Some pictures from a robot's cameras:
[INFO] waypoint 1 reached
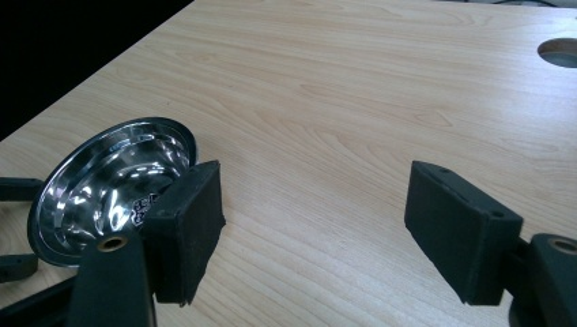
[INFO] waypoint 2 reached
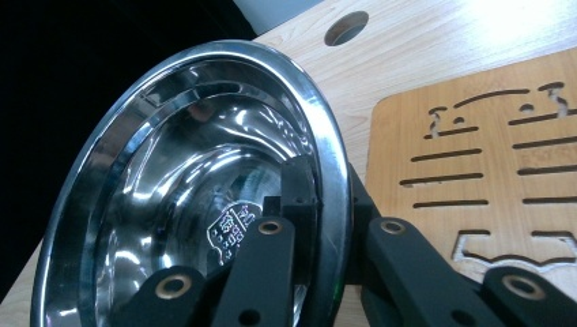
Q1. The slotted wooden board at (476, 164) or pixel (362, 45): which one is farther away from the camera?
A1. The more distant is pixel (362, 45).

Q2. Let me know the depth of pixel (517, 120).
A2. The camera is 15.4 cm from pixel (517, 120).

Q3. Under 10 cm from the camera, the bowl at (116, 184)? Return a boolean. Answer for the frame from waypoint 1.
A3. false

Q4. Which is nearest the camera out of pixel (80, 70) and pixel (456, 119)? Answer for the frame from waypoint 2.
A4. Pixel (456, 119) is closest.

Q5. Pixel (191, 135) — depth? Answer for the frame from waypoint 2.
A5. About 14.0 cm from the camera.

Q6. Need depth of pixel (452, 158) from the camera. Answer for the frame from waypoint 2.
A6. Pixel (452, 158) sits about 16.2 cm away.

